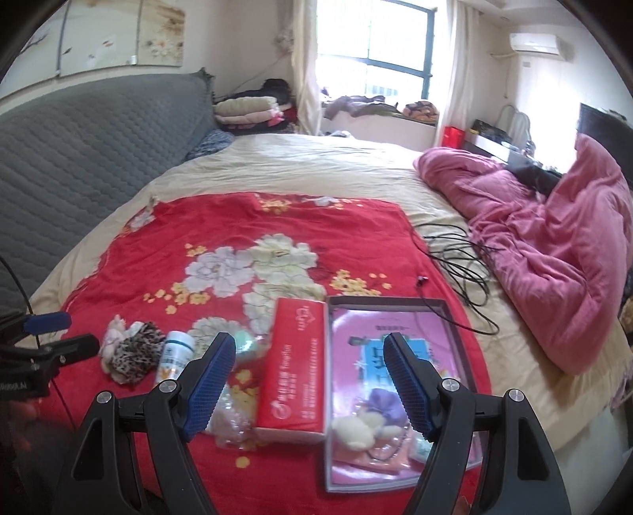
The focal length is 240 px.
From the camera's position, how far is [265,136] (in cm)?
157.1

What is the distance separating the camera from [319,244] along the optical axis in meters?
0.58

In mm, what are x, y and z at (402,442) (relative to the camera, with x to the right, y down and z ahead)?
(115, 217, 238)

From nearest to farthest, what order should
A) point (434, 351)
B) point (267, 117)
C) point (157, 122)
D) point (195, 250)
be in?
point (434, 351) < point (195, 250) < point (157, 122) < point (267, 117)

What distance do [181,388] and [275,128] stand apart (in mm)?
2033

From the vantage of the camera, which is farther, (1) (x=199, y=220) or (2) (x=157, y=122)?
(2) (x=157, y=122)

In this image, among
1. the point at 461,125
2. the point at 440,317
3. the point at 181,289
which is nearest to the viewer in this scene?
the point at 440,317

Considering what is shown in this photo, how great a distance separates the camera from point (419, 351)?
35.9cm

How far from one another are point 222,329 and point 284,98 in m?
2.39

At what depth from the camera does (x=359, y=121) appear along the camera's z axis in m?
2.46

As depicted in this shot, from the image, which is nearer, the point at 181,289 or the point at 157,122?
the point at 181,289

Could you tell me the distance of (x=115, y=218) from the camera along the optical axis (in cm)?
65.9

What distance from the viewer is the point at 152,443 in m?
0.05

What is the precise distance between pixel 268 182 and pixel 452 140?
264.3 centimetres

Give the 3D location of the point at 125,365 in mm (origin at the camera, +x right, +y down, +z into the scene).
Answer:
(-271, 137, 260)

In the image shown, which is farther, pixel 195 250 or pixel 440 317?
pixel 195 250

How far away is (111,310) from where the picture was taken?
1.240ft

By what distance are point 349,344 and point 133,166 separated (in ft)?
3.72

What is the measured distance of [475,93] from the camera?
1945 mm

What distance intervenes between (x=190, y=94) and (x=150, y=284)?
58.11 inches

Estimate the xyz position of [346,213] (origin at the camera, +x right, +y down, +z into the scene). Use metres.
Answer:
(0.098, -0.163, 0.672)

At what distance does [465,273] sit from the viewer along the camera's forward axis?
0.52 meters

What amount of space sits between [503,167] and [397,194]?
61.4 cm
